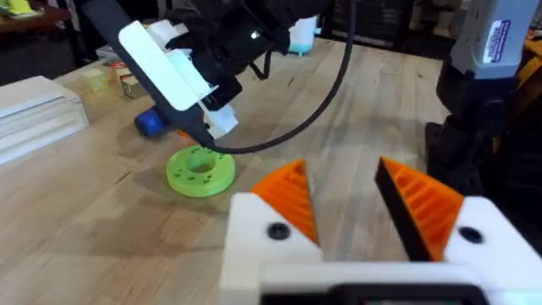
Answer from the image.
What distance is the spot at pixel (58,243) from the camera at?
a: 50.1 cm b: 31.9 cm
=> b
Give the depth of the spot at pixel (140,184) relative to the camera.
a: 39.4 cm b: 172.6 cm c: 18.8 cm d: 82.5 cm
=> a
What's the distance to the spot at pixel (195,76) from the camera position?
a: 68.0 cm b: 33.4 cm
=> b
What's the camera-distance offset of the spot at pixel (48,134) beyond the spot at pixel (196,116)?
a: 7.2 cm b: 13.1 cm
=> b
Measure how far the spot at pixel (48,134) and the spot at pixel (196,116) are from each other.
a: 40.2 cm b: 27.9 cm c: 58.1 cm d: 19.3 cm
=> b
What's the distance from my viewpoint to the spot at pixel (464,59)?
a: 11.0 cm b: 20.4 cm c: 70.6 cm d: 38.0 cm
=> d
